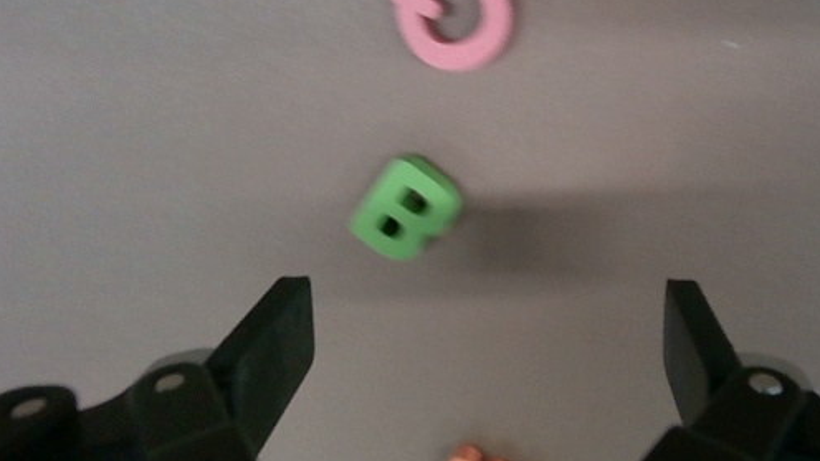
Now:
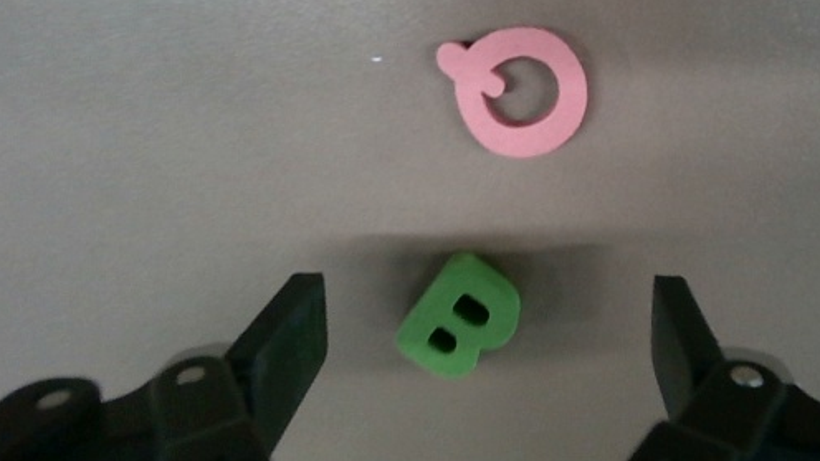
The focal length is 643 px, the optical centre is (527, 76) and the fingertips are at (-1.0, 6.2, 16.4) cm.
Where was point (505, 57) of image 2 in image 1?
out of view
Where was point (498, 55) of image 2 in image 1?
out of view
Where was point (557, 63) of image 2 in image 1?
out of view
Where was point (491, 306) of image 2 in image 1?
[432, 198]
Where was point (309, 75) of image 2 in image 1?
out of view
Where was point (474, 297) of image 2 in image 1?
[416, 190]
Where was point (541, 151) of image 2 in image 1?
[472, 66]
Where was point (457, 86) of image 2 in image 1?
[398, 8]
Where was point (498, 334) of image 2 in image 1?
[438, 222]
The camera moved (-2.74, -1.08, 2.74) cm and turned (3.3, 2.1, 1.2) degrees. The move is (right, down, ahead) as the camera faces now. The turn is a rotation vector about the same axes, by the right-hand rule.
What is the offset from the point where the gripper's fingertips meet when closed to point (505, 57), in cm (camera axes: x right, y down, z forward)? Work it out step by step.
In image 1: out of view, so can't triangulate
Depth: about 15.7 cm
Right of the camera = (x - centre x) * depth / focal length = (505 - 527) * 15.7 / 643 = -0.5 cm
Down from the camera = (y - centre y) * depth / focal length = (57 - 76) * 15.7 / 643 = -0.5 cm
Offset = (right, down, depth) - fingertips = (-0.5, -0.5, 15.7) - (-1.0, 6.2, 16.4) = (0.5, -6.7, -0.7) cm
Would the fingertips close on that exact spot? no
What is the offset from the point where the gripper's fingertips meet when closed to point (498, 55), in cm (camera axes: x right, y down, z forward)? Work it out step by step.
In image 1: out of view, so can't triangulate
Depth: about 15.7 cm
Right of the camera = (x - centre x) * depth / focal length = (498 - 527) * 15.7 / 643 = -0.7 cm
Down from the camera = (y - centre y) * depth / focal length = (55 - 76) * 15.7 / 643 = -0.5 cm
Offset = (right, down, depth) - fingertips = (-0.7, -0.5, 15.7) - (-1.0, 6.2, 16.4) = (0.3, -6.7, -0.7) cm
Would the fingertips close on that exact spot? no
